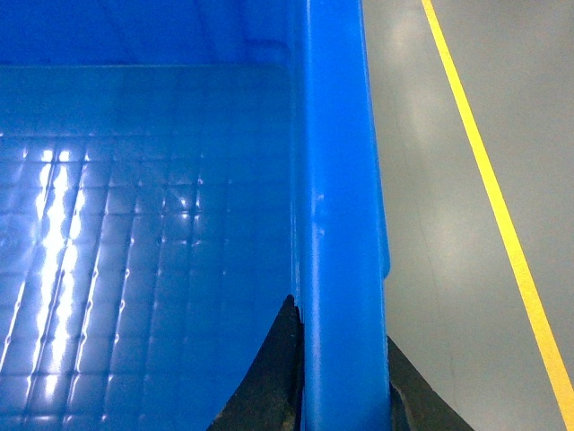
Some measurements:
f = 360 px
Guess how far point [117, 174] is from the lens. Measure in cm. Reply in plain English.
Depth: 25.8 cm.
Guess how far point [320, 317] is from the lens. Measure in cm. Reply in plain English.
Depth: 6.9 cm.
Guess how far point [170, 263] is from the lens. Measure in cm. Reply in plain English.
Depth: 23.6 cm.
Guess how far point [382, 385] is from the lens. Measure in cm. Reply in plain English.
Depth: 6.5 cm.
